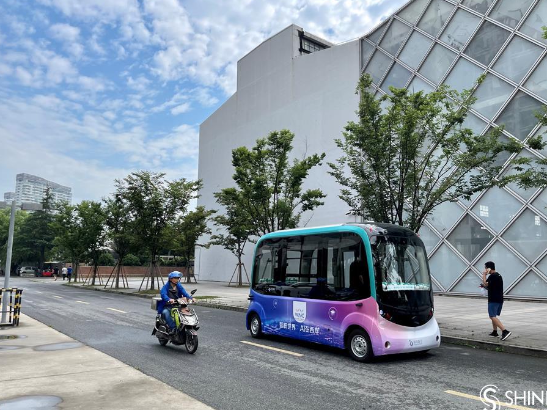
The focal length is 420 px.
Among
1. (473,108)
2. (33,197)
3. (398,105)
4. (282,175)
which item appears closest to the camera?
(398,105)

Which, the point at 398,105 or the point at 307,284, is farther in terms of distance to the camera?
the point at 398,105

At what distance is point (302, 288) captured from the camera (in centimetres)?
973

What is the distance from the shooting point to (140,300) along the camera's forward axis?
75.1ft

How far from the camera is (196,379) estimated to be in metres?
6.54

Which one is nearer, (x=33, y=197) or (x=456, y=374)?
(x=456, y=374)

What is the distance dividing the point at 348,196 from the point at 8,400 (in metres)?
11.9

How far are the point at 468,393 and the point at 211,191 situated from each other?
39.0 meters

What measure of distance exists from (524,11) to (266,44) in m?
21.6

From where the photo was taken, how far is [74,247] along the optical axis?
42.2 meters

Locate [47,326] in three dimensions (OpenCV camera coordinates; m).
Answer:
(-6.71, 3.62, 12.34)

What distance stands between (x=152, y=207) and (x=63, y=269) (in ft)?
113

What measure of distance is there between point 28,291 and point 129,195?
10.3 m

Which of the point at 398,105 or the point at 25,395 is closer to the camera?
the point at 25,395

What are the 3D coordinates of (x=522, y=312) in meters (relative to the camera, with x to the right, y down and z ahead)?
(9.25, 3.99, 15.36)

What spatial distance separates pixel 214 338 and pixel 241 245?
2852 centimetres

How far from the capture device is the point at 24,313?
15928 mm

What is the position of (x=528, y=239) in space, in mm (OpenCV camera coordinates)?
(12385, 1662, 20102)

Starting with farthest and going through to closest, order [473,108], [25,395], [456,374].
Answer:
1. [473,108]
2. [456,374]
3. [25,395]

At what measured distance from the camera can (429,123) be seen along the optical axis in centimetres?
1249

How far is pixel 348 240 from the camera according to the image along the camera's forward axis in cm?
888

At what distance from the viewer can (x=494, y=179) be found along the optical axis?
1258 cm

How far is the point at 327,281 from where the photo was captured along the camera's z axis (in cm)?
911
